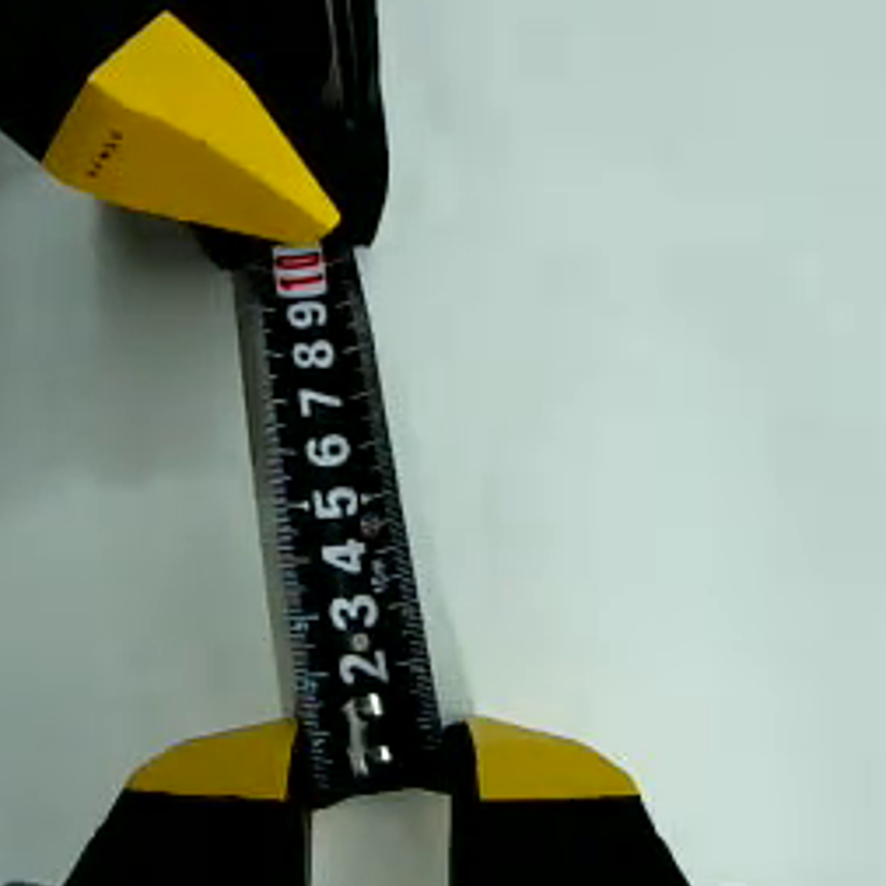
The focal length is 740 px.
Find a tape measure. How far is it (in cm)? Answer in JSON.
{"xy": [341, 551], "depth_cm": 12.1}
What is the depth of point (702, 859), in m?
0.112
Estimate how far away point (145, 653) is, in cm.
13.4
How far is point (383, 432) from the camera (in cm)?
13.1
